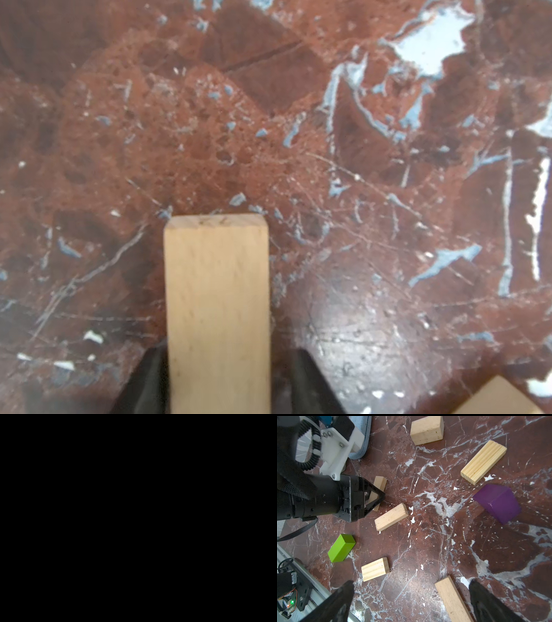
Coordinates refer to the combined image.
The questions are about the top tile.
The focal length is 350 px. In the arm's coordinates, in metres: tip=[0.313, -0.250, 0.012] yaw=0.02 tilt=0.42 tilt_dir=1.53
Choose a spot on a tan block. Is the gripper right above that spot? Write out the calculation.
Tan block: pixel (217, 294)
Going straight down, the gripper lands at: (228, 374)
Gap right in the image ~ -0.002 m
Gap up in the image ~ 0.025 m
Image right, in the arm's axes = (cos(yaw), sin(yaw)) = (cos(0.02), sin(0.02)) = (1.000, 0.020)
Image up, in the arm's axes = (-sin(yaw), cos(yaw)) = (-0.020, 1.000)
Move = gap right * image right + gap up * image up = -0.002 * (1.000, 0.020) + 0.025 * (-0.020, 1.000) = (-0.003, 0.025) m
New position = tip + move = (0.313, -0.250) + (-0.003, 0.025) = (0.310, -0.225) m
Distance to move = sqrt((-0.003)**2 + 0.025**2) = 0.025 m
Lined up (within 0.02 m)? 0.025 >= 0.02, so no
